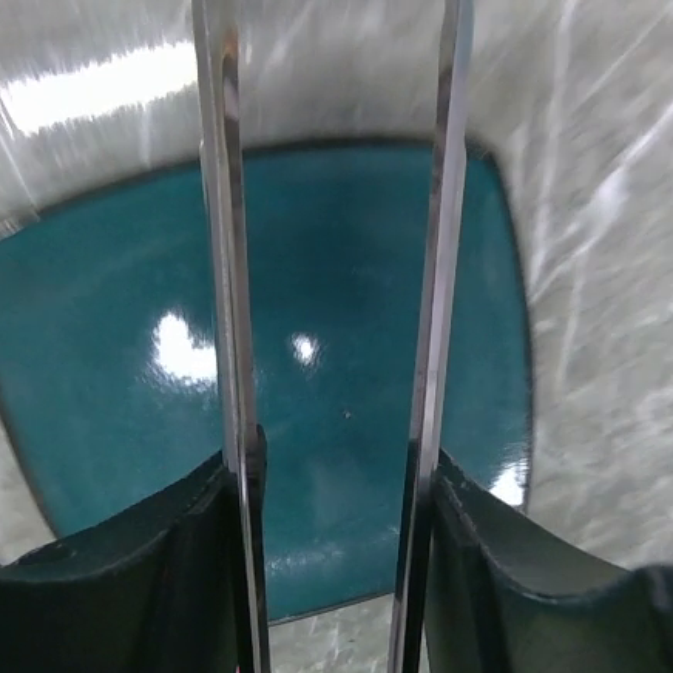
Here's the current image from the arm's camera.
(1) Test item: indicate whether the teal plate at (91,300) is located left or right of the gripper.
Solution: left
(2) Along the approach vector, what's the offset from the TCP to the teal plate in metres?
Solution: 0.058 m
